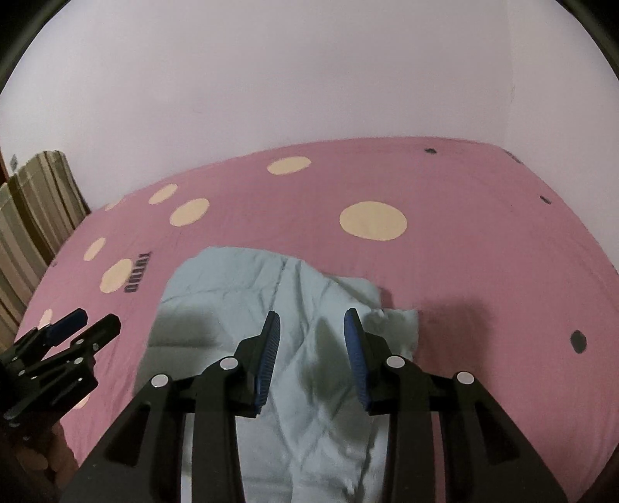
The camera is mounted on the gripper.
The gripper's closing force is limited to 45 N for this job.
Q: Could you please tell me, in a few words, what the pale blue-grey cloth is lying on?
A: The pink, dotted bed sheet.
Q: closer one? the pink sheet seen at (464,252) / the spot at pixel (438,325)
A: The spot at pixel (438,325).
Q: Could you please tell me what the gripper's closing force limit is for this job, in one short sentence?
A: The gripper's closing force is limited to 45 N.
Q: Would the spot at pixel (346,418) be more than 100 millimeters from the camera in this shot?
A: Yep.
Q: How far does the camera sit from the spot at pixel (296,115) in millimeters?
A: 632 millimeters.
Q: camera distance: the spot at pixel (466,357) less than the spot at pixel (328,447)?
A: Nope.
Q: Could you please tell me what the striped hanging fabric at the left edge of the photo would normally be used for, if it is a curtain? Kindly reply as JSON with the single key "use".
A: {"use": "covering a window or doorway to block light and give privacy"}
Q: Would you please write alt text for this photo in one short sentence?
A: Black robotic grippers reach toward a crumpled pale blue-grey cloth on a pink, dotted bed.
